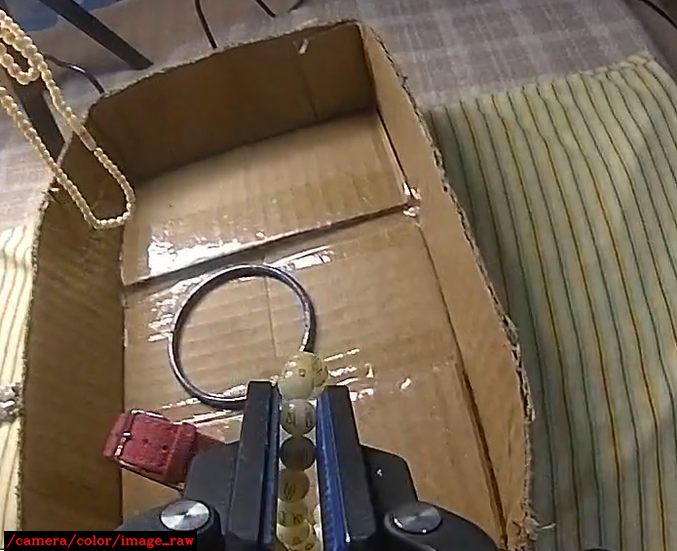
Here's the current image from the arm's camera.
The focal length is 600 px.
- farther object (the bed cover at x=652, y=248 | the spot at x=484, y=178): the spot at x=484, y=178
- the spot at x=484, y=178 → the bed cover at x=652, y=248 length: 91 millimeters
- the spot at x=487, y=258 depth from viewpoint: 271 millimeters
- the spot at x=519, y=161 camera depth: 293 millimeters
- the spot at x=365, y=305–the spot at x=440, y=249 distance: 44 millimeters
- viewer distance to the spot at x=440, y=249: 252 millimeters
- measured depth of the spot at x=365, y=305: 270 millimeters
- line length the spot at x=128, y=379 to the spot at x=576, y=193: 235 millimeters
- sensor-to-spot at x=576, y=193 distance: 275 millimeters
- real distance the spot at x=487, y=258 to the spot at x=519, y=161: 59 millimeters
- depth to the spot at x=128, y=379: 275 millimeters
